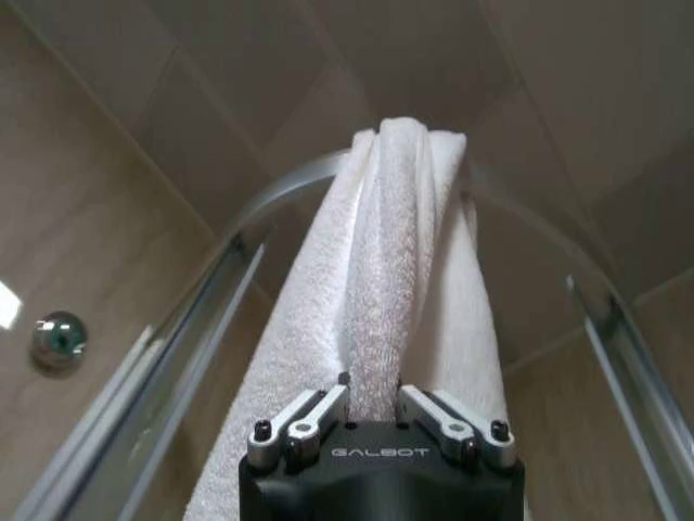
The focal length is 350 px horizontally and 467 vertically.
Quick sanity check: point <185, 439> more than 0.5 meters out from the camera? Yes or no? Yes.
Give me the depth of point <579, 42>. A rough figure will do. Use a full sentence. Relative to the camera, point <579, 42> sits at a depth of 0.73 meters.
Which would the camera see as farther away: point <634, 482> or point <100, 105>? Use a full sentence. Of point <634, 482> and point <100, 105>, the one farther from the camera is point <100, 105>.
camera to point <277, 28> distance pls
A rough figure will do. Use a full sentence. The picture puts point <277, 28> at a depth of 0.82 meters.
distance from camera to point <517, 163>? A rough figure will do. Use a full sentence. Measured from the camera, point <517, 163> is 0.86 meters away.
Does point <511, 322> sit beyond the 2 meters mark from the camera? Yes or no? No.
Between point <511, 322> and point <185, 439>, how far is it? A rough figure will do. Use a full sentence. Going straight from point <185, 439> to point <511, 322> covers 0.91 meters.
